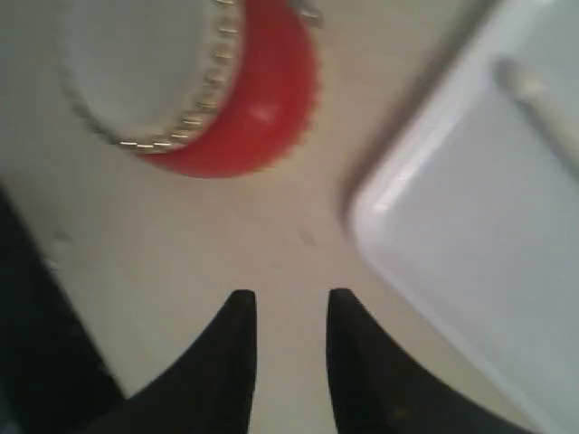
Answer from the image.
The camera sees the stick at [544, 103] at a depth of 9.1 inches.
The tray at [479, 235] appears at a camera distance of 9.6 inches.
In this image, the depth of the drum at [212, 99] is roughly 8.4 inches.
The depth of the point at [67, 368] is 16.0 inches.
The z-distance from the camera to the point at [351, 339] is 3.5 inches.
